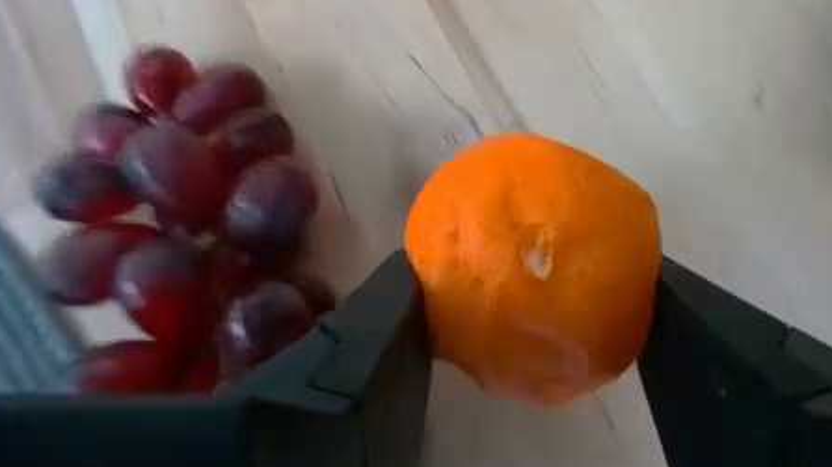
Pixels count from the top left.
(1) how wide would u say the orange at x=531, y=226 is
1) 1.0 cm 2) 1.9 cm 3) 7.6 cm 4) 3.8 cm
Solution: 4) 3.8 cm
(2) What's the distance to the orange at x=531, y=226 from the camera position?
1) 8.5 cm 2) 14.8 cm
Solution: 1) 8.5 cm
